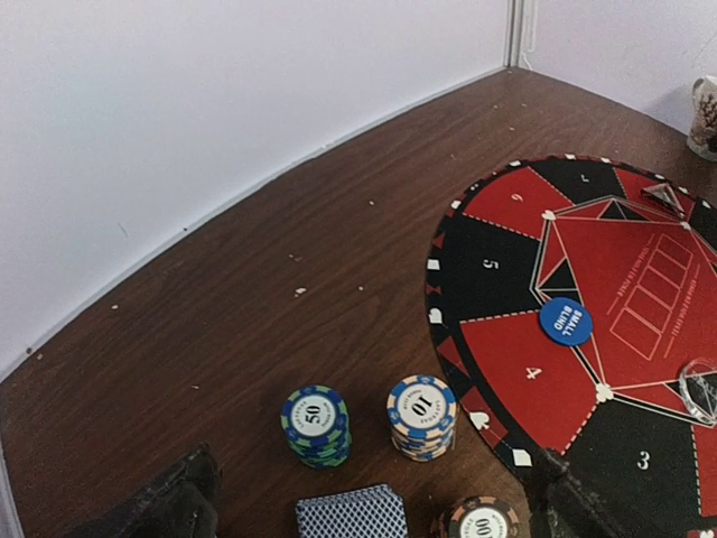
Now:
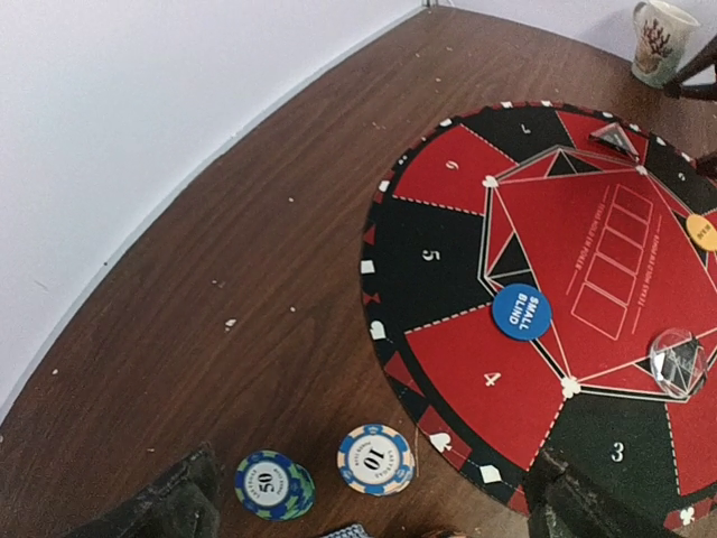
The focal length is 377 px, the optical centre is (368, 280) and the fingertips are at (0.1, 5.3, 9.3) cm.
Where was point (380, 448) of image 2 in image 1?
[428, 397]
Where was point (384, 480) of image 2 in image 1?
[429, 426]
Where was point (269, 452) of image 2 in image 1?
[322, 387]
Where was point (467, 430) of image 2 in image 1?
[505, 414]
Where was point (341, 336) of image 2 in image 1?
[401, 317]
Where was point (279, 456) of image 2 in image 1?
[331, 392]
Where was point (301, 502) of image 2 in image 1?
[340, 444]
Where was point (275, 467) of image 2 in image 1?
[325, 401]
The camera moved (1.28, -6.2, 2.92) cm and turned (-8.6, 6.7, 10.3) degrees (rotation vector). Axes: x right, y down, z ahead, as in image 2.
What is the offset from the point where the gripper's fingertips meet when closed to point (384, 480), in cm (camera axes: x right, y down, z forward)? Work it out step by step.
Match in image 1: (429, 426)
Lens distortion: too large to triangulate
Depth by eye ≈ 18.5 cm
Right of the camera ≈ 0.9 cm
Down from the camera ≈ 10.8 cm
Offset = (right, down, depth) − fingertips = (0.9, 10.8, 18.5) − (0.1, 5.3, 9.3) = (0.8, 5.5, 9.2) cm
Between the fingers? no
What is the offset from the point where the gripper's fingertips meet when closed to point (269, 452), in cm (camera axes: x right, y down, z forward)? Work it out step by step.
Match in image 1: (322, 387)
Lens distortion: too large to triangulate
Depth by eye ≈ 20.0 cm
Right of the camera ≈ -5.8 cm
Down from the camera ≈ 10.0 cm
Offset = (right, down, depth) − fingertips = (-5.8, 10.0, 20.0) − (0.1, 5.3, 9.3) = (-5.9, 4.7, 10.7) cm
Between the fingers? no
